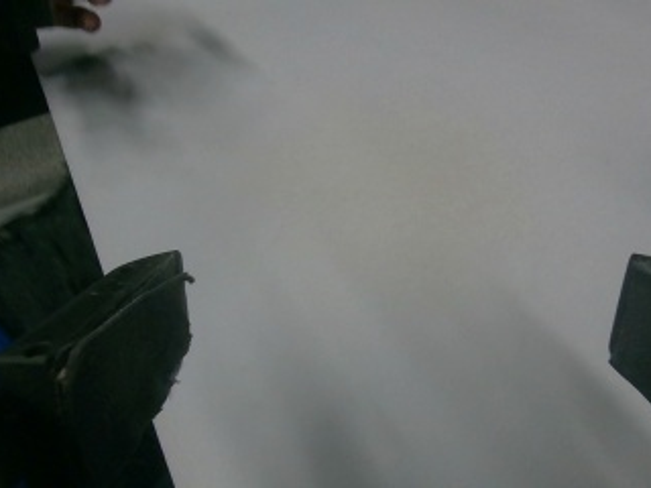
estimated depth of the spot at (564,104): 27.3 cm
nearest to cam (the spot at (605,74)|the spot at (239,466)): the spot at (239,466)
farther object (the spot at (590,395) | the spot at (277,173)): the spot at (277,173)
